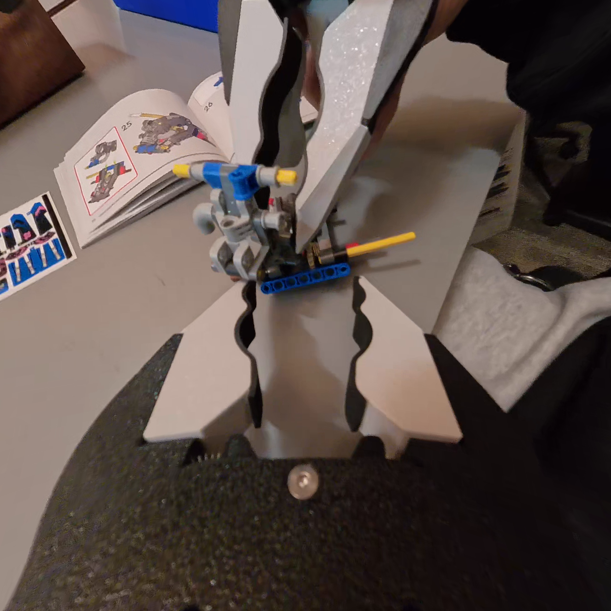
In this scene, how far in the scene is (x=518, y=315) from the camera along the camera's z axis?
21.0 centimetres

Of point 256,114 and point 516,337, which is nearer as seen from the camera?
point 256,114

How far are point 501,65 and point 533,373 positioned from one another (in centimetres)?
27.8

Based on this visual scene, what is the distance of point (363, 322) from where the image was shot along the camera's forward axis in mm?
102

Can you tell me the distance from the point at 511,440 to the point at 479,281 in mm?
204

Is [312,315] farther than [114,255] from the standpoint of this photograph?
No

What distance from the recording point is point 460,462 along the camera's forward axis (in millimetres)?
57

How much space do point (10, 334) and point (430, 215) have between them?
306 mm

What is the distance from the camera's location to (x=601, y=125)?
0.15 m

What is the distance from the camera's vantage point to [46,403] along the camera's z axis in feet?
0.52

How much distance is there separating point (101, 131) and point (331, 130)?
23.4 centimetres

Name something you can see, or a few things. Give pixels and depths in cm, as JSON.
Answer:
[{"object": "sticker sheet", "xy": [30, 244], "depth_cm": 20.4}, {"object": "lego assembly", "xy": [244, 228], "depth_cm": 10.4}, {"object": "open instruction booklet", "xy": [142, 158], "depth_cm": 20.1}, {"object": "grey table", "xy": [115, 314], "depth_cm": 17.6}, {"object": "grey cloth", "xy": [495, 314], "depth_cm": 21.3}]

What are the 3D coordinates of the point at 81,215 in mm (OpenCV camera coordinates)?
(-181, -73, 208)

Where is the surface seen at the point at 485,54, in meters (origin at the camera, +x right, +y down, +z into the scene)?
(0.173, -0.241, 0.246)

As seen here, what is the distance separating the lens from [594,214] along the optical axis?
214 millimetres

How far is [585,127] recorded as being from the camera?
1.14 meters

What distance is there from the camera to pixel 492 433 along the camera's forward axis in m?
0.06

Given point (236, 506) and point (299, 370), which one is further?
point (299, 370)
